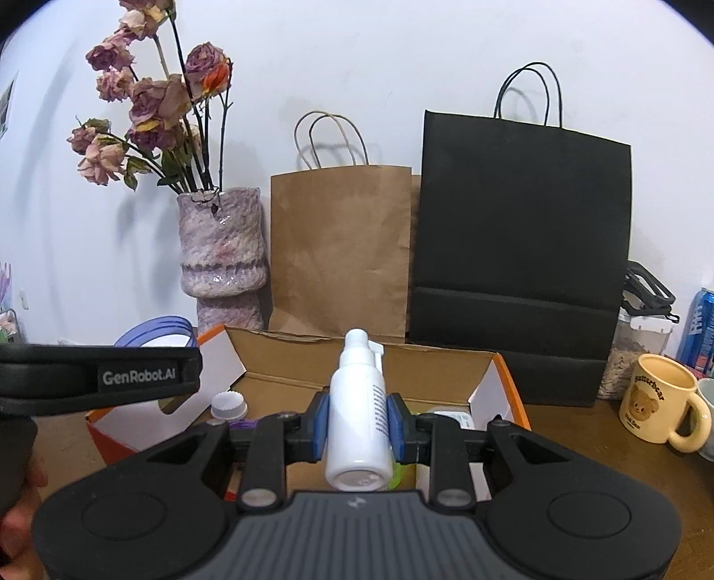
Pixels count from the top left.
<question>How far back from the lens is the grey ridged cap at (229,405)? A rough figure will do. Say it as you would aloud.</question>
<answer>thirty-two centimetres</answer>
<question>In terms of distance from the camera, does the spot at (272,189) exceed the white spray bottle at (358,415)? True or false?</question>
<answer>true</answer>
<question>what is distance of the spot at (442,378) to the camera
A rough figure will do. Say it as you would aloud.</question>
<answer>thirty-five centimetres</answer>
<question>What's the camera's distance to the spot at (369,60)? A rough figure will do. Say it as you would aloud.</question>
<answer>thirty-seven centimetres</answer>
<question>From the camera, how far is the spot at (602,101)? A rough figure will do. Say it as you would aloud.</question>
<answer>thirty centimetres</answer>
